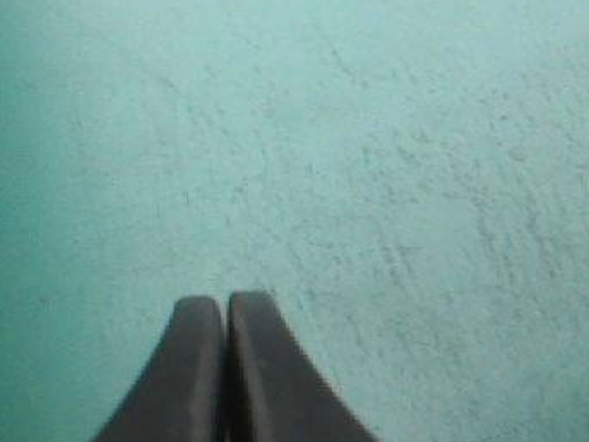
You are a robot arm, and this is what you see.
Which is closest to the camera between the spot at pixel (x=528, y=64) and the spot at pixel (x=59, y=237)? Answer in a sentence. In the depth comparison of the spot at pixel (x=528, y=64) and the spot at pixel (x=59, y=237), the closer one is the spot at pixel (x=59, y=237).
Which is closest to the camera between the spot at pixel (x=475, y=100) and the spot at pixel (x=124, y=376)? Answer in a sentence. In the depth comparison of the spot at pixel (x=475, y=100) and the spot at pixel (x=124, y=376), the closer one is the spot at pixel (x=124, y=376).
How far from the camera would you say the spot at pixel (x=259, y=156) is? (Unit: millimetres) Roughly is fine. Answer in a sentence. The estimated depth of the spot at pixel (x=259, y=156) from the camera is 435 millimeters.
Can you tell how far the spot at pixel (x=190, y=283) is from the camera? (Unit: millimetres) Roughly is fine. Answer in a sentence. The distance between the lens and the spot at pixel (x=190, y=283) is 395 millimeters.
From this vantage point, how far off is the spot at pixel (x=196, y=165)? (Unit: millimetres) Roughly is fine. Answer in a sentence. The spot at pixel (x=196, y=165) lies at roughly 428 millimeters from the camera.
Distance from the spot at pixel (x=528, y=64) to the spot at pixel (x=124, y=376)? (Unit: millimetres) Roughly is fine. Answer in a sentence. The spot at pixel (x=124, y=376) and the spot at pixel (x=528, y=64) sit about 281 millimeters from each other.
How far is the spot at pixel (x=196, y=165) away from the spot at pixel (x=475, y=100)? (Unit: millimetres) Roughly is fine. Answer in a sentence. As the crow flies, the spot at pixel (x=196, y=165) to the spot at pixel (x=475, y=100) is 158 millimeters.
